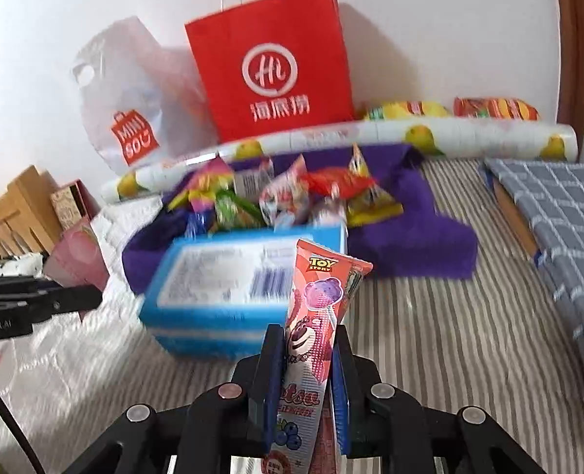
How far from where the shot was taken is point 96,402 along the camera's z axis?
7.96 inches

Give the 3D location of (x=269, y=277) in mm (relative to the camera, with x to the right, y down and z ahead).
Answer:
(-15, 27, 199)

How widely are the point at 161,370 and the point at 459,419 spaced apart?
23.5 centimetres

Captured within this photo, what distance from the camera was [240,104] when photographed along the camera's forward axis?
448 mm

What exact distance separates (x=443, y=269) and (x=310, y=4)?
0.381 meters

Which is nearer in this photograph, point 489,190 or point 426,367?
point 426,367

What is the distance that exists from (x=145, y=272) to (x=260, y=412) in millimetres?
276

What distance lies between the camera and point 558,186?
0.251 metres

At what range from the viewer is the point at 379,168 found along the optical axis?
0.373 meters

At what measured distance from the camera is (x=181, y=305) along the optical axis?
19.8cm

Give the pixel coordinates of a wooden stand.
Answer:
(18,213)

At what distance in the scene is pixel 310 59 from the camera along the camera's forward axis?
1.254ft

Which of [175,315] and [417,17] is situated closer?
[175,315]

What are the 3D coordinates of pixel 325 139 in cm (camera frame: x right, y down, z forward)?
(4.6, -13.8, 40.7)

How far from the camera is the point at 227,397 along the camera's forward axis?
7.1cm

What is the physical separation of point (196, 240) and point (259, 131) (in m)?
0.286

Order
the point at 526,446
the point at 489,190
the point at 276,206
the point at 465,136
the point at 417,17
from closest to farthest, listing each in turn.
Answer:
the point at 526,446 → the point at 276,206 → the point at 489,190 → the point at 465,136 → the point at 417,17

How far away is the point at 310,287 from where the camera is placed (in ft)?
0.384
